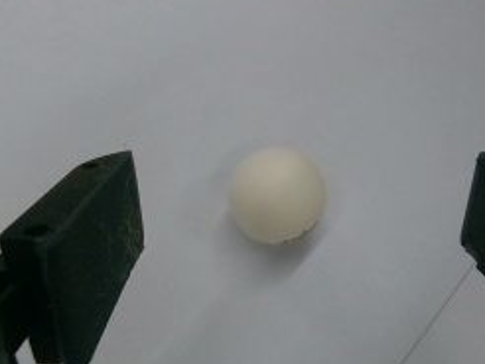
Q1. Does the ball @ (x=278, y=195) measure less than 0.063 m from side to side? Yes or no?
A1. yes

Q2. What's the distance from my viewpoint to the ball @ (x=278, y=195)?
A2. 0.161 m

